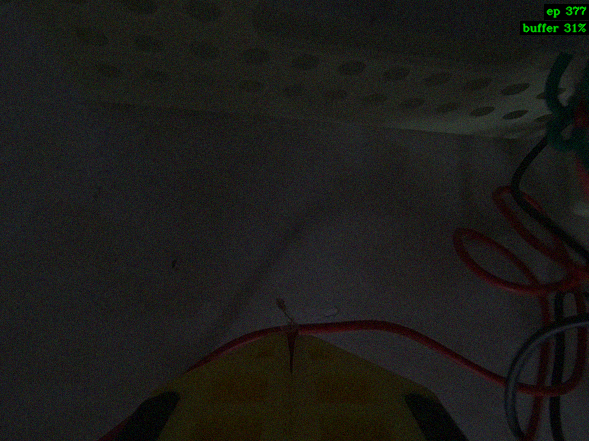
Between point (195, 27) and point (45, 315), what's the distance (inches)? 4
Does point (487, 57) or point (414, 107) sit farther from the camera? point (414, 107)
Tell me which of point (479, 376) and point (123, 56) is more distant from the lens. point (479, 376)
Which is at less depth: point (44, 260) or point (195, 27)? point (195, 27)
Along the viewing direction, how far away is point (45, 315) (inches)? 4
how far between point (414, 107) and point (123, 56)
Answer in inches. 4
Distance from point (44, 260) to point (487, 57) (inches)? 6
